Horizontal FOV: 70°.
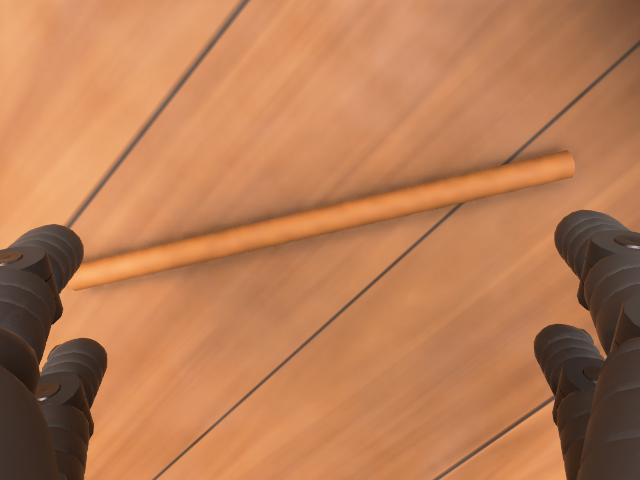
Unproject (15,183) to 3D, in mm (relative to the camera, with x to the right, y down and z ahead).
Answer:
(-131, -24, 195)

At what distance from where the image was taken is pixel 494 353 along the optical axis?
231 millimetres

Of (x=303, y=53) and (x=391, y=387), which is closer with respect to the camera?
(x=303, y=53)

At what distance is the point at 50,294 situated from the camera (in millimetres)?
100

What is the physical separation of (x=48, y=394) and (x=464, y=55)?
7.00 inches

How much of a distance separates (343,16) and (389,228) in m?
0.088

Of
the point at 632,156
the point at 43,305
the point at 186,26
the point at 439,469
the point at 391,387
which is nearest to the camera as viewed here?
the point at 43,305

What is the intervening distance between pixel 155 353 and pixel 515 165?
19.0cm

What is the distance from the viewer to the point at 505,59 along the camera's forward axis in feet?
0.581

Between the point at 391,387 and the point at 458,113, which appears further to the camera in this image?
the point at 391,387

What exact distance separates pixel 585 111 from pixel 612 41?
0.027 metres

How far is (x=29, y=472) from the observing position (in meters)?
0.052

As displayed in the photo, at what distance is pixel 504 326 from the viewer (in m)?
0.224

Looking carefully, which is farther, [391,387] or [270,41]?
[391,387]

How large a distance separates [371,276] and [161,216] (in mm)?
99

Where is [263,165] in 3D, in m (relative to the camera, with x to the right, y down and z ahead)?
(-0.024, -0.032, 0.192)

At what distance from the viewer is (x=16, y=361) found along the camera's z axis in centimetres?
7.5

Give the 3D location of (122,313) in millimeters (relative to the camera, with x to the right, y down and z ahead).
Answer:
(-96, 36, 220)

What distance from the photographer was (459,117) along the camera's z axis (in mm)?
185

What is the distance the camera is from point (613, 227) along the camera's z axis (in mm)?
111

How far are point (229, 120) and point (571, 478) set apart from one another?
6.34 inches

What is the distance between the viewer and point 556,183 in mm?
197

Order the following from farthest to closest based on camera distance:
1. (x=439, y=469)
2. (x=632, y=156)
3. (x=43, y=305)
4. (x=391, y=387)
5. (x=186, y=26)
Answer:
1. (x=439, y=469)
2. (x=391, y=387)
3. (x=632, y=156)
4. (x=186, y=26)
5. (x=43, y=305)
